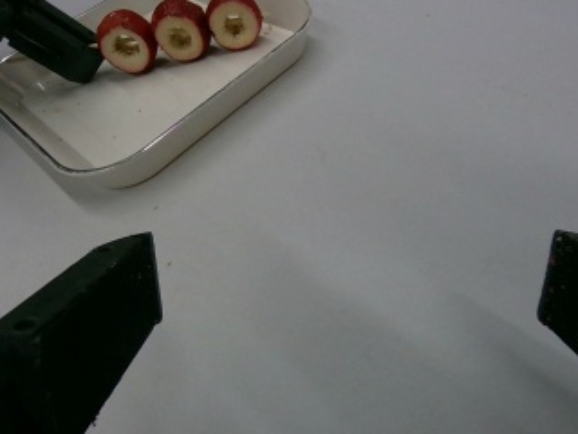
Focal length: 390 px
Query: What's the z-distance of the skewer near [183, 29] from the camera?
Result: 8.2 inches.
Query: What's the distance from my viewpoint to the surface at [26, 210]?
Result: 7.3 inches.
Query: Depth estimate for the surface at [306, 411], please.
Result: 4.3 inches.
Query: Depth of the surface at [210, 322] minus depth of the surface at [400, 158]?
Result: -1.0 inches.
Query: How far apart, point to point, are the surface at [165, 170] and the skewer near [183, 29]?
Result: 3.2 inches.
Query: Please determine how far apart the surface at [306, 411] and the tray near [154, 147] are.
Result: 4.6 inches.
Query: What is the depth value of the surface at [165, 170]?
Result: 7.1 inches.
